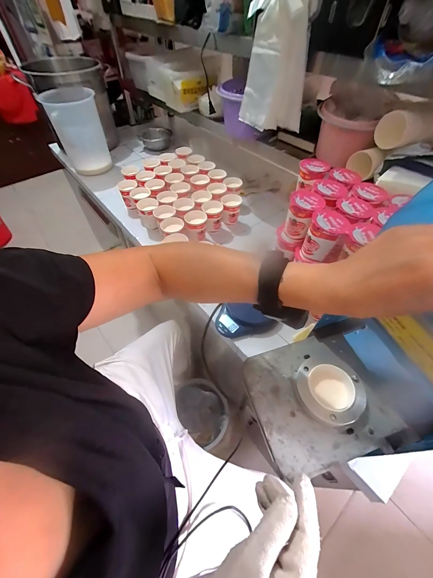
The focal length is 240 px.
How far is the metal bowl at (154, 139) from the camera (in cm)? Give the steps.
Edges: (139, 137), (172, 137)
Physical size: about 16.4 cm
Size in pixels = 172 - 139 = 33 px
Distance = focal length * physical size / size in pixels = 240 * 16.4 / 33 = 119.3 cm
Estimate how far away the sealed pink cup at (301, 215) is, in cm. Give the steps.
Edges: (313, 191), (283, 238)
Physical size: about 11.8 cm
Size in pixels = sqrt((313 - 283)^2 + (238 - 191)^2) = 56 px
Distance = focal length * physical size / size in pixels = 240 * 11.8 / 56 = 50.6 cm
